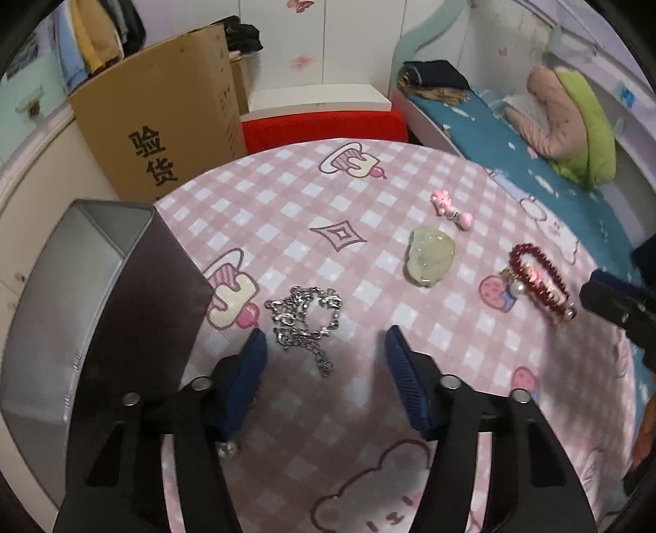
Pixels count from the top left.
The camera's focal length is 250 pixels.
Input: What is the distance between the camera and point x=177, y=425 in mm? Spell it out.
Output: fifty-three millimetres
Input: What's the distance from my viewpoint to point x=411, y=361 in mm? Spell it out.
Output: eighty-eight millimetres
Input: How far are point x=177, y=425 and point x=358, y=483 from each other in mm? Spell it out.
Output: eighty-nine millimetres
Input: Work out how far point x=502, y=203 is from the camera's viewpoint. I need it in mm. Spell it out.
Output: one hundred eighty millimetres
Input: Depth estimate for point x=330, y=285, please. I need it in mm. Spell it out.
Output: one hundred forty-one millimetres
